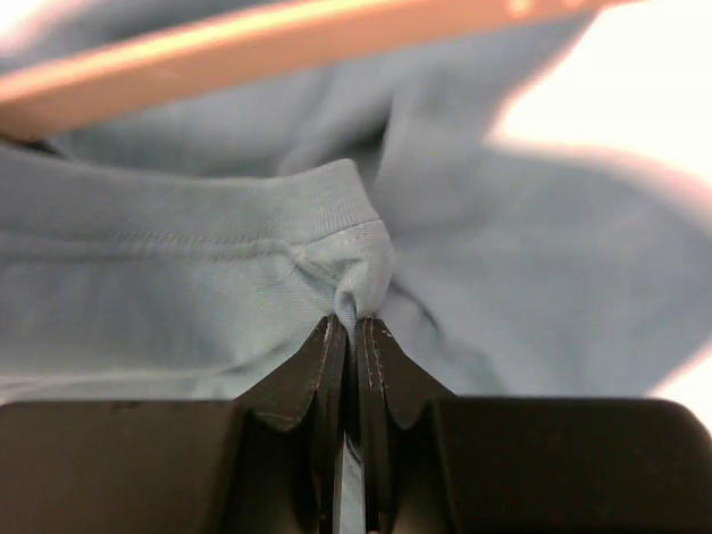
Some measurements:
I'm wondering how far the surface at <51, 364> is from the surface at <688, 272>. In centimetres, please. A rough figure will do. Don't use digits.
Twenty-seven centimetres
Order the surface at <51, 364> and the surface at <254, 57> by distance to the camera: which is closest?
The surface at <254, 57>
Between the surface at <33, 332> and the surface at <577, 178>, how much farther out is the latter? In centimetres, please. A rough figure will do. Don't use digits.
Three centimetres
